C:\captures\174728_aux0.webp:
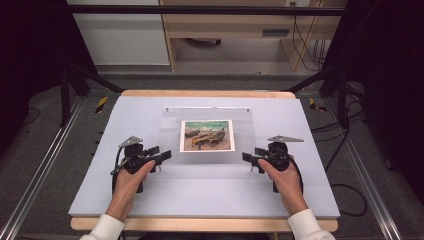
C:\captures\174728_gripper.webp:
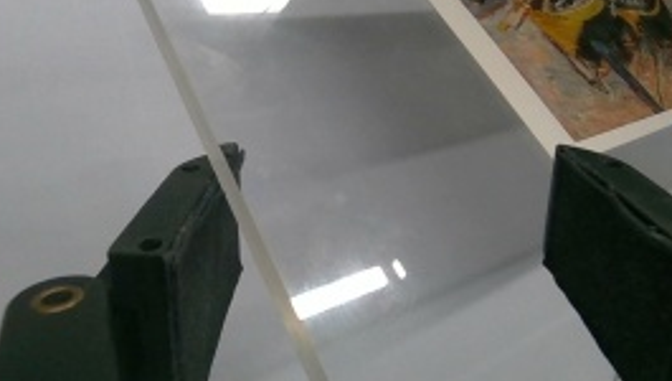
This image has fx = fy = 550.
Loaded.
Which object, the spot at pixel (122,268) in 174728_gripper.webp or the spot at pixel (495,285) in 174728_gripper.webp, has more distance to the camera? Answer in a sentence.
The more distant is the spot at pixel (495,285) in 174728_gripper.webp.

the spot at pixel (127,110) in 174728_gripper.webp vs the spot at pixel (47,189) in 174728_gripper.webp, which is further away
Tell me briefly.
Farther: the spot at pixel (127,110) in 174728_gripper.webp

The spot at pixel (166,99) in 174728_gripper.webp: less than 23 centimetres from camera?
yes

